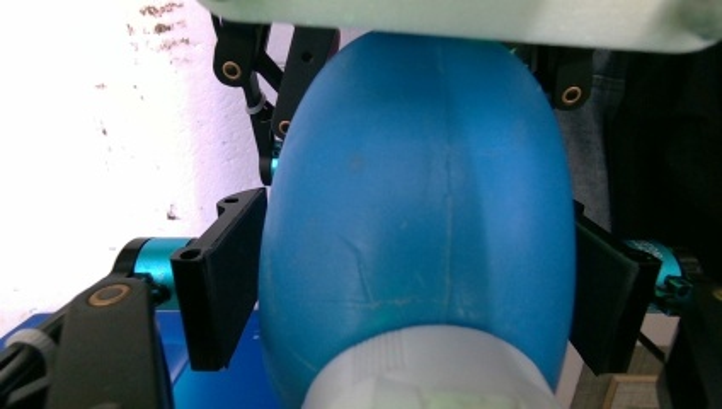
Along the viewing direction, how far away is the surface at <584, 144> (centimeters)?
34.0 cm.
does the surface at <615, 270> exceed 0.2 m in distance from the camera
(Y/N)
N
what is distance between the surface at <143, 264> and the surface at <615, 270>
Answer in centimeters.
My estimate is 9.7 cm.
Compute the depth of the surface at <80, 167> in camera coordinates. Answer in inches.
The surface at <80, 167> sits about 10.7 in away.
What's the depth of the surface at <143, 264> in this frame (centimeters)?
It's about 7.6 cm away.
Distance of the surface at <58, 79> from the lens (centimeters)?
25.3 cm.
